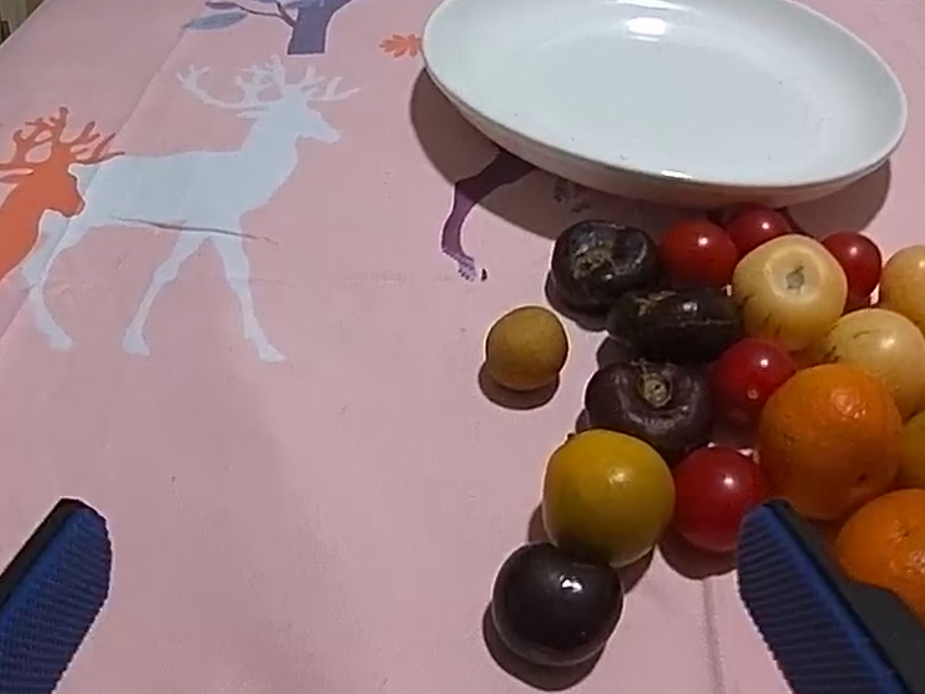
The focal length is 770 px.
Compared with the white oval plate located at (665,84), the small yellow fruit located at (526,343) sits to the left in the photo.
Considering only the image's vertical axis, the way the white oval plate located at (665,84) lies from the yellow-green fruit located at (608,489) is up.
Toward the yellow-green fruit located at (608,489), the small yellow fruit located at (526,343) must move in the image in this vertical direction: down.
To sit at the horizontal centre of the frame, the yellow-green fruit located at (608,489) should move left.
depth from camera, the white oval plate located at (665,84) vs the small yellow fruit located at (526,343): farther
